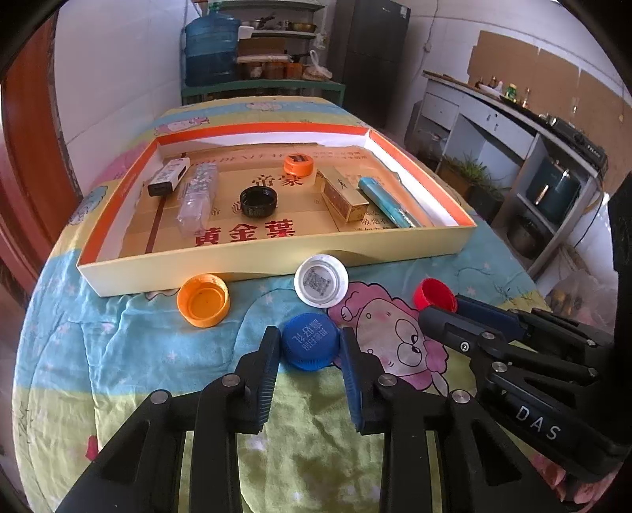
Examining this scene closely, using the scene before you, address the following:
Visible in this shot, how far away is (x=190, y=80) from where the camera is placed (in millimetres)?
784

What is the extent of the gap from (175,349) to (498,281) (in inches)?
10.28

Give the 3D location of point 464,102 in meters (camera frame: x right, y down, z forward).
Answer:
(0.842, -0.930, 0.896)

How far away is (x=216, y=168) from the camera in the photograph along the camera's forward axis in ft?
0.647

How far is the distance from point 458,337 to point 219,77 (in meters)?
1.288

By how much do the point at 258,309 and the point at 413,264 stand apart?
11.7 centimetres

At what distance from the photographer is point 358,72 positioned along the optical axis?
161.5 centimetres

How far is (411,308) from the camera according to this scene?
0.150m

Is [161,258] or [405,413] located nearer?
[405,413]

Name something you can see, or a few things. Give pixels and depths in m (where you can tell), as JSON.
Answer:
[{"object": "clear case", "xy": [198, 199]}, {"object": "blue bottle cap", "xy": [310, 341], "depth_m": 0.118}, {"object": "gold box", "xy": [344, 195], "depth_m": 0.192}, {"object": "orange cap", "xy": [299, 164], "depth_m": 0.224}, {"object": "counter", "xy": [514, 118]}, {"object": "black cap", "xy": [259, 202], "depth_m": 0.189}]

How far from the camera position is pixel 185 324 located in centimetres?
12.4

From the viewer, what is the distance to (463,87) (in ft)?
2.733

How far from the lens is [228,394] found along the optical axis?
0.070m

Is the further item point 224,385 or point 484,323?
point 484,323

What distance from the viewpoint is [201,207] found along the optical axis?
16.2 cm

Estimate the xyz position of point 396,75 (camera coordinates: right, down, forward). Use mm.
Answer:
(825, -1892, 1685)

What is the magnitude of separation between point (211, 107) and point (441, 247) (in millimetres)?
609

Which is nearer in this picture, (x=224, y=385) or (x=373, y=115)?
(x=224, y=385)
